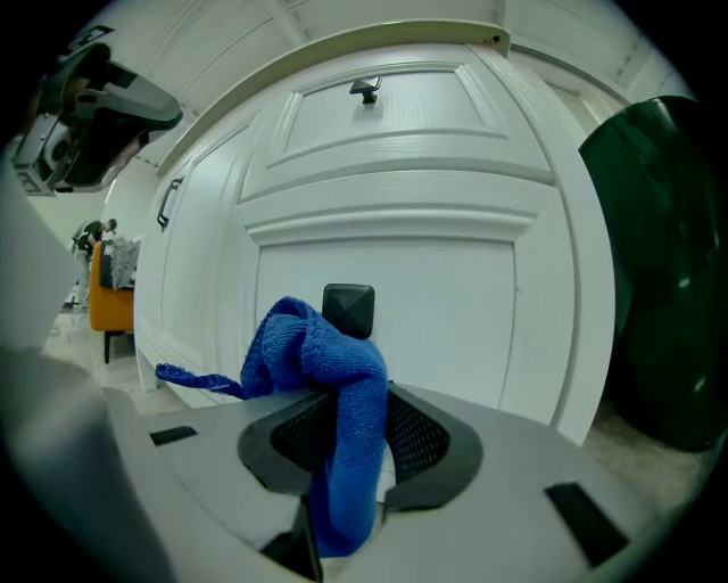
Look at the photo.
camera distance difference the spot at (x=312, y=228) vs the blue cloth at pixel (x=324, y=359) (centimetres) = 5
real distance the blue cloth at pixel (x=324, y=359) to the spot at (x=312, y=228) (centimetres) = 10
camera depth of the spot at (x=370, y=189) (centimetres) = 11
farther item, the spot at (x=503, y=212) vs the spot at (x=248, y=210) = spot at (x=248, y=210)
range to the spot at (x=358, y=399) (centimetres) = 7
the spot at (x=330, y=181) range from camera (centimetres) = 11
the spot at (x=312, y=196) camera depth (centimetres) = 12
